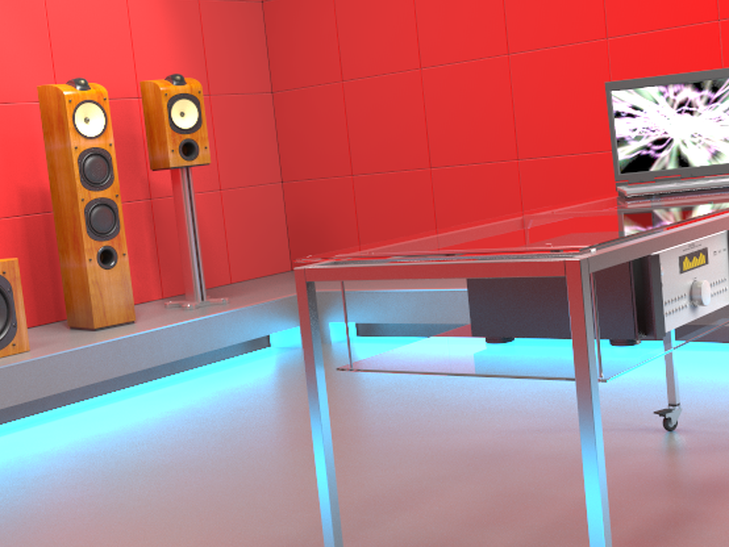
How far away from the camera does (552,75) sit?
17.9 ft

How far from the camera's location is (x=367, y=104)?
6097 mm

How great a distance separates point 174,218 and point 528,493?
3392 mm

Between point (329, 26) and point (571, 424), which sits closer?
point (571, 424)

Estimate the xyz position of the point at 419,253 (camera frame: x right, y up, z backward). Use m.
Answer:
(0.09, 0.03, -1.92)

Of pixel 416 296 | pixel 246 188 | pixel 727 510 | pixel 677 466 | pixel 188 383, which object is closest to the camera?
pixel 727 510

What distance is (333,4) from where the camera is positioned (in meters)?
6.13

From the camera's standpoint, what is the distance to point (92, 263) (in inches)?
188

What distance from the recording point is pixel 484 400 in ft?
12.9

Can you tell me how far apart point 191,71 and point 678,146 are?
3.51 m

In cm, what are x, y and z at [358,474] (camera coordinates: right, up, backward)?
(-2, -55, -318)

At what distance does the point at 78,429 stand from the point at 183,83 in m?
1.78

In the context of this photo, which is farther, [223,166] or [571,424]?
[223,166]

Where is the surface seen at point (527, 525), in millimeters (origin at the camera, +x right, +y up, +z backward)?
(362, -563, -2629)

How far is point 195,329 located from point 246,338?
12.6 inches

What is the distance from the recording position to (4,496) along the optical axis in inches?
130

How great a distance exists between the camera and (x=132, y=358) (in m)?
4.58

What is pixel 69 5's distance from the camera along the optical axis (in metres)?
5.35

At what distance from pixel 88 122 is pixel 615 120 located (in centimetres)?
253

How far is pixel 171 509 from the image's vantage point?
3.01 m

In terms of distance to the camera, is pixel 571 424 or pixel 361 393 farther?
pixel 361 393

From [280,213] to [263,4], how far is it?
1.16 meters

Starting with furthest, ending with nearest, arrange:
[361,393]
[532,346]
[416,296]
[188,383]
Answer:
[416,296] → [188,383] → [361,393] → [532,346]
